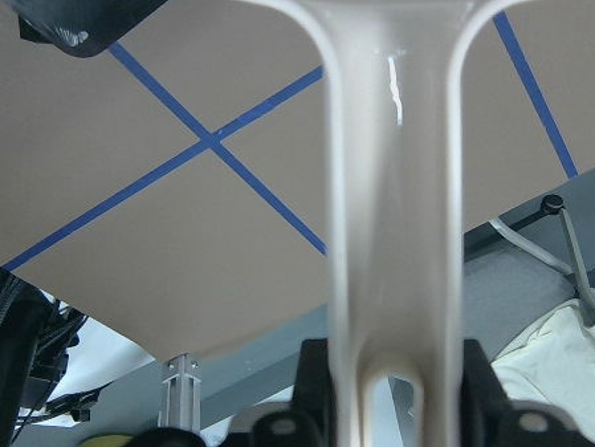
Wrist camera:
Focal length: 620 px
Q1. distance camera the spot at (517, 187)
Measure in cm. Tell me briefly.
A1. From where the picture was taken, the spot at (517, 187) is about 56.2 centimetres away.

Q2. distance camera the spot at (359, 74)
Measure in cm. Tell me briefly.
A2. From where the picture was taken, the spot at (359, 74) is about 14.5 centimetres away.

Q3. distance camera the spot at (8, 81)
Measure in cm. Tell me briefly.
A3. From where the picture was taken, the spot at (8, 81) is about 44.7 centimetres away.

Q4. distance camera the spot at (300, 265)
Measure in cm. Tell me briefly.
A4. From where the picture was taken, the spot at (300, 265) is about 60.8 centimetres away.

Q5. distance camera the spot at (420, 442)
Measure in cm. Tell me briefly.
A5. From where the picture was taken, the spot at (420, 442) is about 13.9 centimetres away.

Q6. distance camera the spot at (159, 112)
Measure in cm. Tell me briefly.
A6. From where the picture was taken, the spot at (159, 112) is about 47.3 centimetres away.

